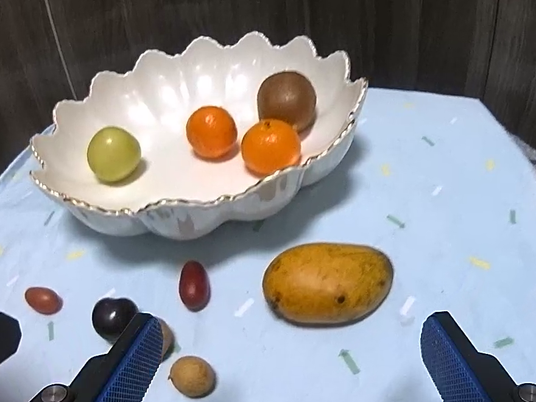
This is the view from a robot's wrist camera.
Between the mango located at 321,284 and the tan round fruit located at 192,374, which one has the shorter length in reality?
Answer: The tan round fruit
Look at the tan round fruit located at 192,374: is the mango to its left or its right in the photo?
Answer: Right
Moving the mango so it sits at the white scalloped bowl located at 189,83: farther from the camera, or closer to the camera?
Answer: Farther
